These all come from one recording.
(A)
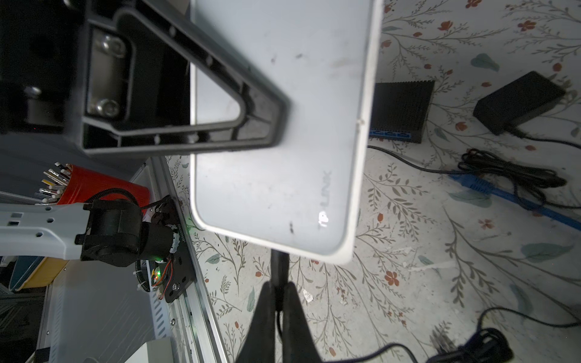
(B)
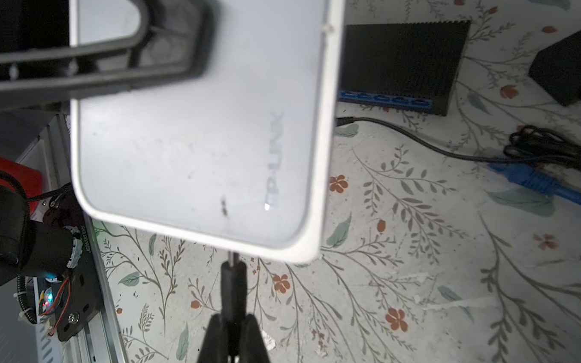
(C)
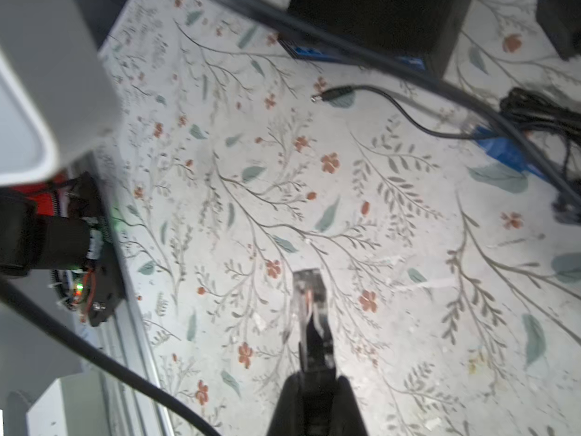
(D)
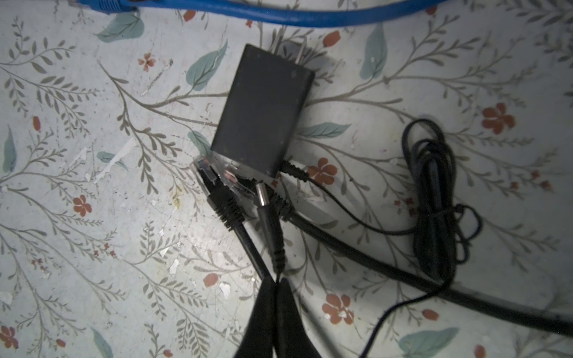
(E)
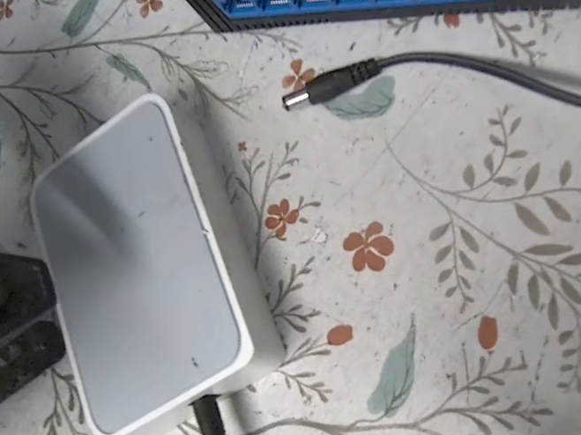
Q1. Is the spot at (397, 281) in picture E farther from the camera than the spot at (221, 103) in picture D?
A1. yes

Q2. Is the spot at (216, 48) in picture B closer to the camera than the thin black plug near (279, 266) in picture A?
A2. yes

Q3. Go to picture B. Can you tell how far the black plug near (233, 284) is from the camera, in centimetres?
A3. 9.5

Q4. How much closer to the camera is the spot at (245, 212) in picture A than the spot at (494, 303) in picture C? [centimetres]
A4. 8.9

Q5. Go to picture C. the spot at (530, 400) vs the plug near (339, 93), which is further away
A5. plug near (339, 93)

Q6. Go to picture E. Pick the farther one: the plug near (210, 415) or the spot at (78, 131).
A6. spot at (78, 131)

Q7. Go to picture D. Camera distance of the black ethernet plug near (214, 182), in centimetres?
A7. 11.4

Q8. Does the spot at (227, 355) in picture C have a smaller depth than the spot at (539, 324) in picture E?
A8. no

